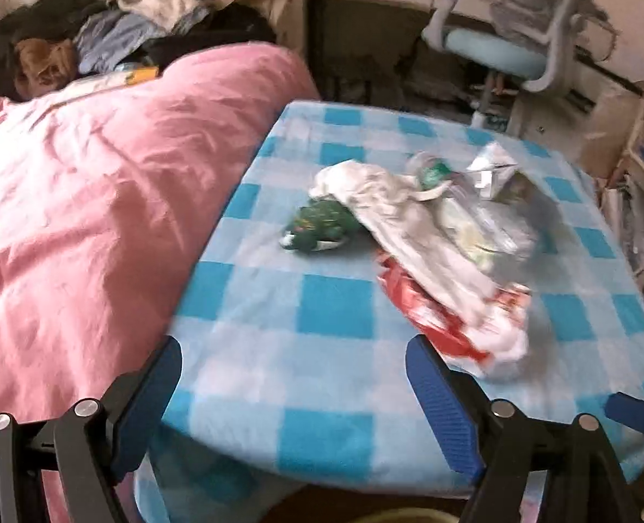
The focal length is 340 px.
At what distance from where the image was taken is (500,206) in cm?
25.9

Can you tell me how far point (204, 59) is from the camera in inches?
21.23

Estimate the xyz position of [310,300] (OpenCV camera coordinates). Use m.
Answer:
(-0.009, 0.029, 0.249)

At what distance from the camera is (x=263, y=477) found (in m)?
0.248

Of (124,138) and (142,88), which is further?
(142,88)

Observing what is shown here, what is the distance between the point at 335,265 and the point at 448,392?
19.6 centimetres

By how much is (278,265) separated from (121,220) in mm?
135

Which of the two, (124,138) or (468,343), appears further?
(124,138)

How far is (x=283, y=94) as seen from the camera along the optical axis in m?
0.514

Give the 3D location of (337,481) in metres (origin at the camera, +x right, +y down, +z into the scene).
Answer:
(0.013, 0.138, 0.179)

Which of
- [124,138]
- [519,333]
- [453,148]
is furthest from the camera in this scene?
[453,148]

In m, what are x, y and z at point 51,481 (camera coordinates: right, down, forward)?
(-0.158, 0.137, 0.119)

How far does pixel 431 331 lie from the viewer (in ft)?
0.701

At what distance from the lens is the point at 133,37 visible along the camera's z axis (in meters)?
0.594

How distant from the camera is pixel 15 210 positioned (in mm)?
241

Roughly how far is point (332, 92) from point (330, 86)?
3.0 centimetres

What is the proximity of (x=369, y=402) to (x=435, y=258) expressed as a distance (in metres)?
0.119

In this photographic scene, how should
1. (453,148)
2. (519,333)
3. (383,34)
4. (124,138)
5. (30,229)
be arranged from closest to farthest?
(519,333)
(30,229)
(124,138)
(453,148)
(383,34)

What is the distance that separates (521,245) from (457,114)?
1.277 m

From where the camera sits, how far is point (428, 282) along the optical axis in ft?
0.745

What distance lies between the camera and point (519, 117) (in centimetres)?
106.9

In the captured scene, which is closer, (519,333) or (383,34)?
(519,333)

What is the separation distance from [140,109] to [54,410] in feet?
1.221
